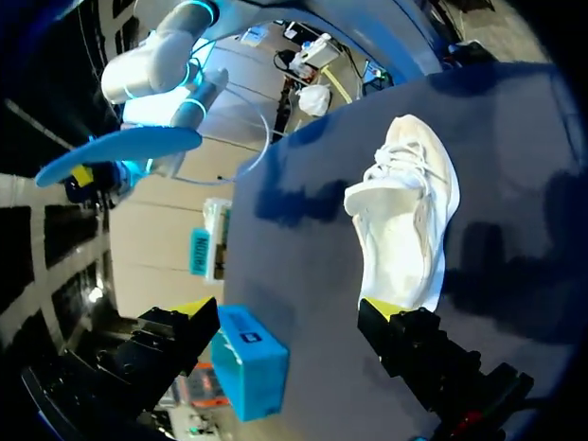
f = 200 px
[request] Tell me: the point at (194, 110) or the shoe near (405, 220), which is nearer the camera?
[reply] The shoe near (405, 220)
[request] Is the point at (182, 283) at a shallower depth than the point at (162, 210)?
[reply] Nope
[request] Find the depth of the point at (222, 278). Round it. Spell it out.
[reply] One hundred seventy-eight centimetres
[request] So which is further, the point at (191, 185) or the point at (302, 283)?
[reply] The point at (191, 185)
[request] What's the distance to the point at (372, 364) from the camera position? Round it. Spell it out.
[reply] Twenty-seven centimetres
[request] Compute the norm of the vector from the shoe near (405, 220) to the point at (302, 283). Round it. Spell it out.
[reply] Thirty centimetres
